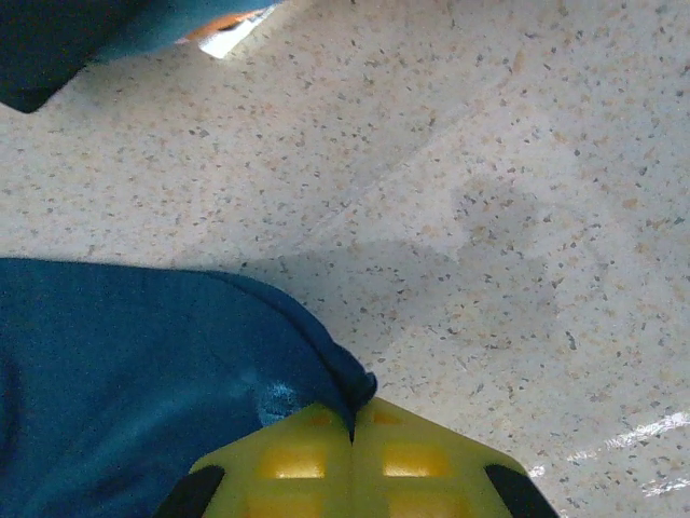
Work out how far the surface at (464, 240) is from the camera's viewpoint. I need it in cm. 18
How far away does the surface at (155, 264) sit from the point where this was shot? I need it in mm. 231
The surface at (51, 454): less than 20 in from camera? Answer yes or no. Yes
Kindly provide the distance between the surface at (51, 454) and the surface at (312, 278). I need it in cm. 21
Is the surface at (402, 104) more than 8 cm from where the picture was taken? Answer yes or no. Yes
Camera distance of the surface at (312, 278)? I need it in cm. 20
